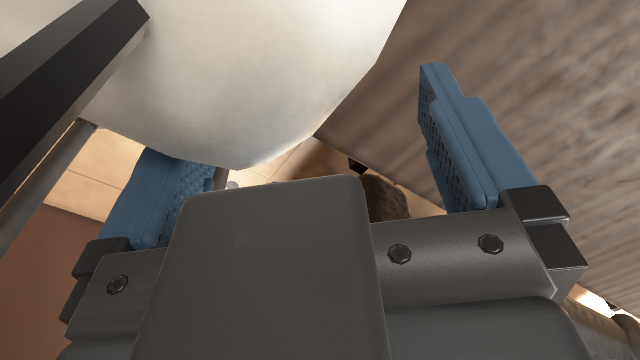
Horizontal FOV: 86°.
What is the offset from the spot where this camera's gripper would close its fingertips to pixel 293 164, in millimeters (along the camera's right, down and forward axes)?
(-113, -37, 1355)

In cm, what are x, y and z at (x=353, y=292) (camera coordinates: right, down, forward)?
(0.4, 1.4, 4.2)

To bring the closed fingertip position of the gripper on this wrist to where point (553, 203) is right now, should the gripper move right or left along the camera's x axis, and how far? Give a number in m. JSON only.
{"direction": "right", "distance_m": 0.059}

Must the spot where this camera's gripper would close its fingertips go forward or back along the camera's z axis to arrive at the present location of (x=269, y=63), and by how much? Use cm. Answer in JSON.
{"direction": "back", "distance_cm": 8.1}

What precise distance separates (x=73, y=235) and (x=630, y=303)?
6.887 ft

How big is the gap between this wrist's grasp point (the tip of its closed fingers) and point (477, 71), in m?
0.32

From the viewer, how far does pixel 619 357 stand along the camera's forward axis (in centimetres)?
197.0

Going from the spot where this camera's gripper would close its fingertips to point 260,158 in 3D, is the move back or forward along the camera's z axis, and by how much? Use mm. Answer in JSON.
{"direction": "back", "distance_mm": 48}

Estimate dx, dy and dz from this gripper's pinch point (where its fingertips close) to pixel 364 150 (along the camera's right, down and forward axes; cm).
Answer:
(6.6, -0.9, 32.2)

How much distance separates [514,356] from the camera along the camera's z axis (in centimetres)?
5.3

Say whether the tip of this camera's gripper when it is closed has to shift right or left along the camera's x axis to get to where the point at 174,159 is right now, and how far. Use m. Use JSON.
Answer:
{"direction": "left", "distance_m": 0.048}

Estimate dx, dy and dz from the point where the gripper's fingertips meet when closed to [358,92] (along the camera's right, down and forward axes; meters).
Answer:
(0.050, -0.074, 0.257)

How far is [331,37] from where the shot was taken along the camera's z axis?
0.242ft

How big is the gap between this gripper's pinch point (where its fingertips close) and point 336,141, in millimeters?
313

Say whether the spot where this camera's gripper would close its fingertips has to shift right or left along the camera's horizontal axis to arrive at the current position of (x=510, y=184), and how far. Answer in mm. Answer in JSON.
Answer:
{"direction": "right", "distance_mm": 53}

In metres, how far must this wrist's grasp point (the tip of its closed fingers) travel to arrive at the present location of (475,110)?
0.07

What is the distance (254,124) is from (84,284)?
2.39 inches

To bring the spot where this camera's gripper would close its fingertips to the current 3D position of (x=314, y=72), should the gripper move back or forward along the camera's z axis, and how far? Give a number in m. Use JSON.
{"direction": "back", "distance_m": 0.076}

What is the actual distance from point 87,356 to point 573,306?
7.553 feet

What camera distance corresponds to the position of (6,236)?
0.80 metres
